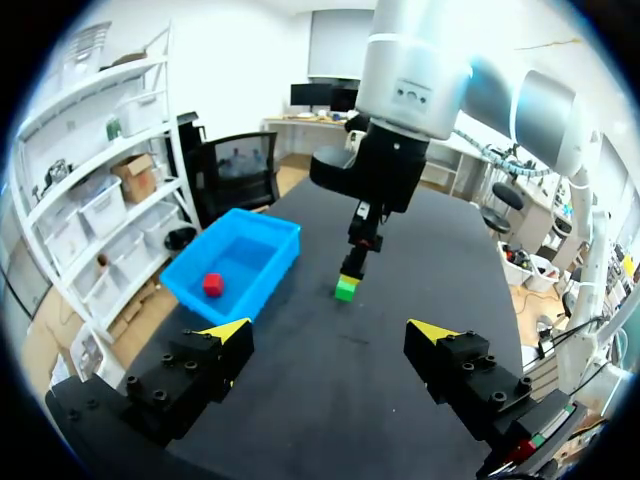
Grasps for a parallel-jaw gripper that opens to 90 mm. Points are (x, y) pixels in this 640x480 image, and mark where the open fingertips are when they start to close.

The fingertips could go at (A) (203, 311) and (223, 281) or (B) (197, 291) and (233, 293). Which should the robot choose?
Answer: B

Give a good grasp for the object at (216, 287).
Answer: [[205, 304], [225, 275]]

